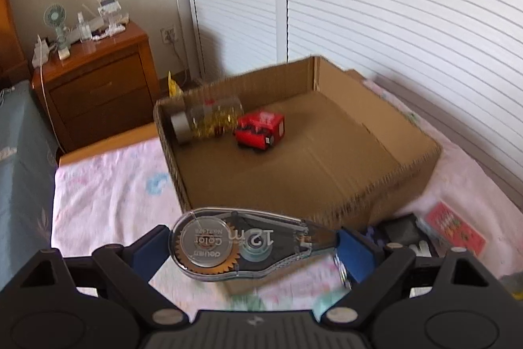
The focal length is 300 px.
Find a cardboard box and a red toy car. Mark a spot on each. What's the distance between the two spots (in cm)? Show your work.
Cardboard box: at (349, 160), depth ≈ 34.4 cm
Red toy car: at (259, 130), depth ≈ 35.2 cm
Offset in the image plane ≈ 11.5 cm
Depth offset = 35.2 − 34.4 = 0.8 cm
Straight-line distance = √(offset in the image plane² + depth offset²) = √(11.5² + 0.8²) = 11.5 cm
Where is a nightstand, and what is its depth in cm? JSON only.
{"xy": [102, 92], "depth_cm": 100.7}
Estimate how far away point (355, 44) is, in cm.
62.0
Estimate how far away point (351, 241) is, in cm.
12.6
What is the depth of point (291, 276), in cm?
26.4
